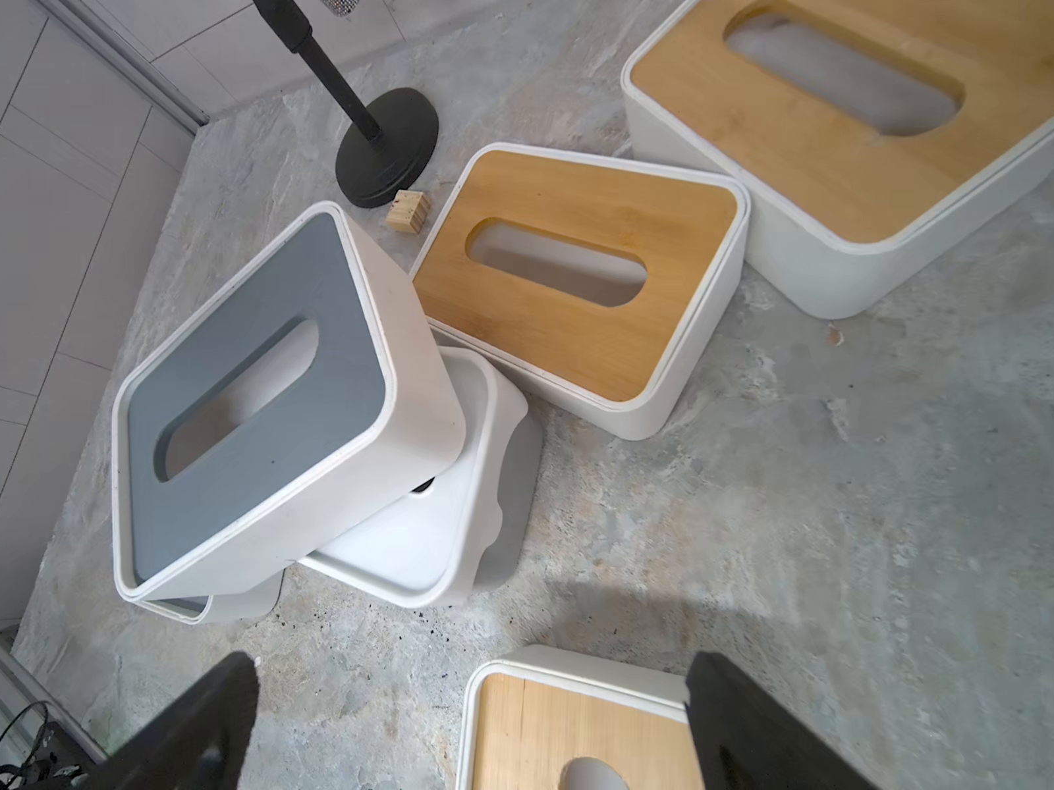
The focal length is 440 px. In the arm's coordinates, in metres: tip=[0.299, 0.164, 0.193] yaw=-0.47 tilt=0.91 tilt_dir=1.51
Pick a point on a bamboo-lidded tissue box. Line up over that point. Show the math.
Bamboo-lidded tissue box: pixel (578, 267)
Where the gripper would land: (624, 623)
Error right in the image ≈ 0.001 m
Error up in the image ≈ 0.188 m
Image right, in the arm's axes = (cos(yaw), sin(yaw)) = (cos(-0.47), sin(-0.47)) = (0.892, -0.453)
Image up, in the arm's axes = (-sin(yaw), cos(yaw)) = (0.453, 0.892)
Move = error right × image right + error up × image up = 0.001 × (0.892, -0.453) + 0.188 × (0.453, 0.892) = (0.086, 0.167) m
New position = tip + move = (0.299, 0.164) + (0.086, 0.167) = (0.385, 0.331) m
Length of the move = √(0.086² + 0.167²) = 0.188 m
Lined up before the move (within 0.02 m)? 0.188 ≥ 0.02, so no
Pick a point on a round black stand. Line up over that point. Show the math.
Round black stand: pixel (380, 166)
Where the gripper would land: (624, 623)
Error right in the image ≈ -0.182 m
Error up in the image ≈ 0.372 m
Image right, in the arm's axes = (cos(yaw), sin(yaw)) = (cos(-0.47), sin(-0.47)) = (0.892, -0.453)
Image up, in the arm's axes = (-sin(yaw), cos(yaw)) = (0.453, 0.892)
Move = error right × image right + error up × image up = -0.182 × (0.892, -0.453) + 0.372 × (0.453, 0.892) = (0.006, 0.414) m
New position = tip + move = (0.299, 0.164) + (0.006, 0.414) = (0.305, 0.578) m
Length of the move = √(0.006² + 0.414²) = 0.414 m
Lined up before the move (within 0.02 m)? 0.414 ≥ 0.02, so no
